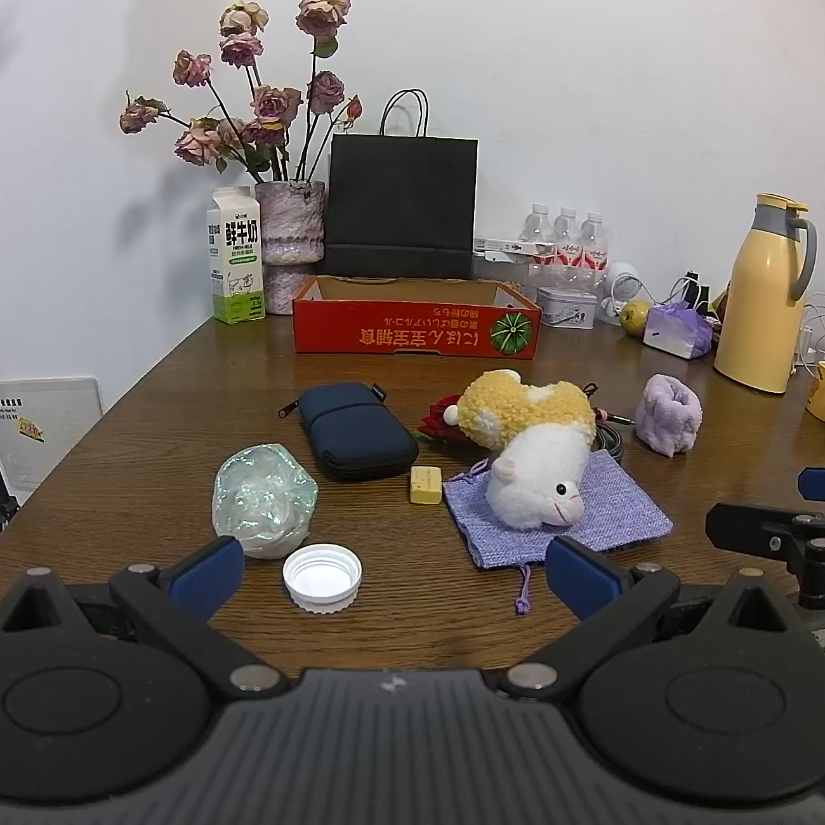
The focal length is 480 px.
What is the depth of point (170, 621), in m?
0.07
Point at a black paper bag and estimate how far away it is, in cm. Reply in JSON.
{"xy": [401, 207], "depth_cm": 75.4}
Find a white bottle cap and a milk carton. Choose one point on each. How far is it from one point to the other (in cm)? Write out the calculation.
White bottle cap: at (322, 578), depth ~ 23.5 cm
Milk carton: at (235, 257), depth ~ 72.0 cm
Offset in the image plane ~ 42.0 cm
Depth offset = 72.0 - 23.5 = 48.5 cm
Straight-line distance = sqrt(offset in the image plane**2 + depth offset**2) = sqrt(42.0**2 + 48.5**2) = 64.2 cm
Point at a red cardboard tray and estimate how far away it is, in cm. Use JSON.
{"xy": [417, 330], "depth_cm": 60.6}
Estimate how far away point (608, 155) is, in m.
0.81
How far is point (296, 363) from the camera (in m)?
0.58
